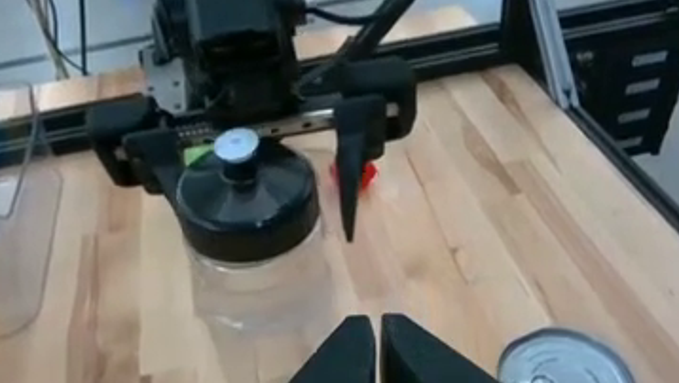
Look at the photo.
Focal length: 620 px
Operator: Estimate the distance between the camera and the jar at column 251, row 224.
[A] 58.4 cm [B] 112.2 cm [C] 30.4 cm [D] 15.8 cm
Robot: [C] 30.4 cm
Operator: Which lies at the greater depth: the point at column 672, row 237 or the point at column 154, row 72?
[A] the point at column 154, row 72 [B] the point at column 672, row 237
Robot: [A] the point at column 154, row 72
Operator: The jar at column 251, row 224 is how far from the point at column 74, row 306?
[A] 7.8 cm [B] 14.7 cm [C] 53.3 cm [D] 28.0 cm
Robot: [D] 28.0 cm
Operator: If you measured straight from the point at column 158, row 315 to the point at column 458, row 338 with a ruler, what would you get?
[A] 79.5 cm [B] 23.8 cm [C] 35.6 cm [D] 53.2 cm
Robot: [B] 23.8 cm
